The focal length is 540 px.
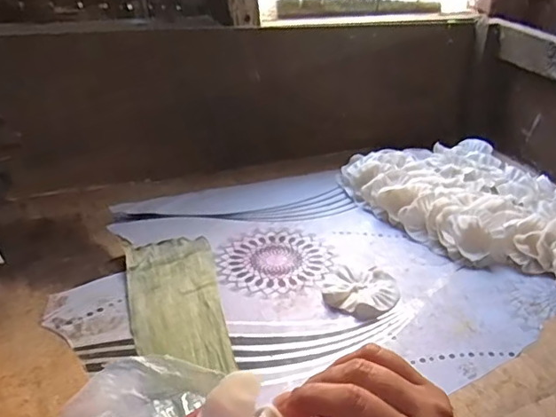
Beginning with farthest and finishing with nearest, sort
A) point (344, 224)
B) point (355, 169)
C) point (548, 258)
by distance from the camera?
point (355, 169), point (344, 224), point (548, 258)

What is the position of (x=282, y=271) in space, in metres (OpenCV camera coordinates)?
(0.007, 0.068, 0.567)

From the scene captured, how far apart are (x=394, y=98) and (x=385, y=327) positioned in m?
0.465

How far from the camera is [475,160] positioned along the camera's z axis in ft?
2.422

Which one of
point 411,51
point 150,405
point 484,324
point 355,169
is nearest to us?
point 150,405

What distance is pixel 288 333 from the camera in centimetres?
48.4

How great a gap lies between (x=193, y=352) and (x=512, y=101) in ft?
1.992

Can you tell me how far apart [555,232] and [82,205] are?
54.9 cm

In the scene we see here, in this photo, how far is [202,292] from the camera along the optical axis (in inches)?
20.97

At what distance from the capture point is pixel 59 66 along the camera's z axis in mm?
659

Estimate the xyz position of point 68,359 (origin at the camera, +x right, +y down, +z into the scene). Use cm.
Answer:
(-17.1, 12.9, 46.4)

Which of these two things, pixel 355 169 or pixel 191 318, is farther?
pixel 355 169

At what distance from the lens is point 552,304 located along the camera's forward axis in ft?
1.654

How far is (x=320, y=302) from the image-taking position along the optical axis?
517mm

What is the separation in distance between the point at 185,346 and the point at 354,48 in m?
0.510

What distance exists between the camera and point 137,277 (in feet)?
1.810

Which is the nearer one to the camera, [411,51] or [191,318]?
[191,318]

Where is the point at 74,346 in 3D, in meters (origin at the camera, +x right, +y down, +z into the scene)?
(-0.171, 0.121, 0.478)

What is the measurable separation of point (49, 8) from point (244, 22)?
0.254 meters

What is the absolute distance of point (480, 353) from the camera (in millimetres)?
449

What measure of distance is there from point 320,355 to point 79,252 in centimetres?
28.8

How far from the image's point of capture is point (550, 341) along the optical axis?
460 mm

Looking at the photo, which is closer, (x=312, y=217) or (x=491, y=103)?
(x=312, y=217)
